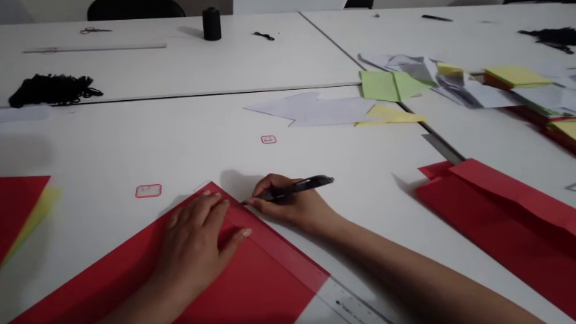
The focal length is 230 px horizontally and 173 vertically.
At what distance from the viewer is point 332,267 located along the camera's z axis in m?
0.34

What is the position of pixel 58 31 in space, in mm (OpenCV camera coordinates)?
(-737, -552, 513)

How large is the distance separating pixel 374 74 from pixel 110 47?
735 mm

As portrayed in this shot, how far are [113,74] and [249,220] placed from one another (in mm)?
537

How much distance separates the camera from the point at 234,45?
1.995 feet

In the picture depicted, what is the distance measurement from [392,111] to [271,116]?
26.8 cm

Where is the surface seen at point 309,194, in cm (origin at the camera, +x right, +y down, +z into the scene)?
(2.1, 5.1, 32.2)

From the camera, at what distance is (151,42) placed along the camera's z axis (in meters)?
0.55

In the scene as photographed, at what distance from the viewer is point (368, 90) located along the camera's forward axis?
57.6 centimetres

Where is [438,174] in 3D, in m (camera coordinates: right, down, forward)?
(0.235, 0.018, 0.466)

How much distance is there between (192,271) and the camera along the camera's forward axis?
269 millimetres

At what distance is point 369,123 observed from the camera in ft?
1.70

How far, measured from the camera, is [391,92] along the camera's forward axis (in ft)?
1.93

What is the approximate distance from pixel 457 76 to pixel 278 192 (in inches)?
22.95

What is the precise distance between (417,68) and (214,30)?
0.56 metres

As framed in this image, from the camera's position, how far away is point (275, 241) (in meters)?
0.35

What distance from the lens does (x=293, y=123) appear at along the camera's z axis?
1.572 feet
